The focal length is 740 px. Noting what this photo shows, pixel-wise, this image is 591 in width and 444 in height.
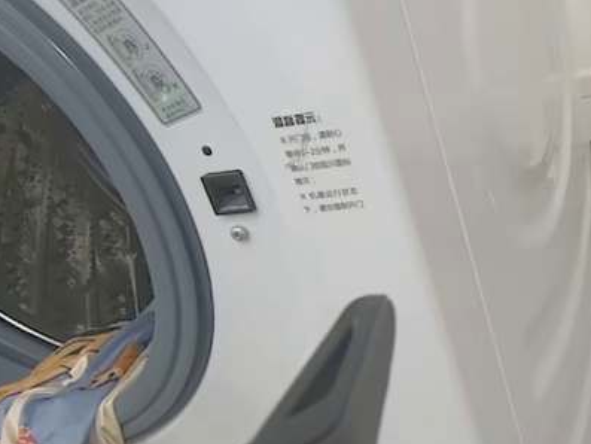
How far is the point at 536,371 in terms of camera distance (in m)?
0.465

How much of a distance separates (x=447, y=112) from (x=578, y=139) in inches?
13.46

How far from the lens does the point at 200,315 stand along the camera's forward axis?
17.22 inches

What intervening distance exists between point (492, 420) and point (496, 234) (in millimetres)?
107

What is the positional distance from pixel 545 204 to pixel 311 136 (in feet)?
0.887

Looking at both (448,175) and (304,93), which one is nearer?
(304,93)

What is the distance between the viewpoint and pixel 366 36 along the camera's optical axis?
296 mm

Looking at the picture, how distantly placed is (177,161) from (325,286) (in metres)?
0.096

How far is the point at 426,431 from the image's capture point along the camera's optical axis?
37.2cm

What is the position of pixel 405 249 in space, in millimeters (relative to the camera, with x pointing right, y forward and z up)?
(47, 325, -12)

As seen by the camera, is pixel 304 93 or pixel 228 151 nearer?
pixel 304 93

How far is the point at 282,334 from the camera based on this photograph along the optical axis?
0.408m

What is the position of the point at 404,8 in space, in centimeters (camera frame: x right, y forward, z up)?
(4.7, 32.6, 9.3)

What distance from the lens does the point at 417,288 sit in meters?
0.333

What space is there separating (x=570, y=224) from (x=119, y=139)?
371 millimetres

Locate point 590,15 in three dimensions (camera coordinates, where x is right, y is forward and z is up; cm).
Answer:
(45.2, 110.0, 33.0)

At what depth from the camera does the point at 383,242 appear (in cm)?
32.8

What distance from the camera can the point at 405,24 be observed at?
0.328 m

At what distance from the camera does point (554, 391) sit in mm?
496

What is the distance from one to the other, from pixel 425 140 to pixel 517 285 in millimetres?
148
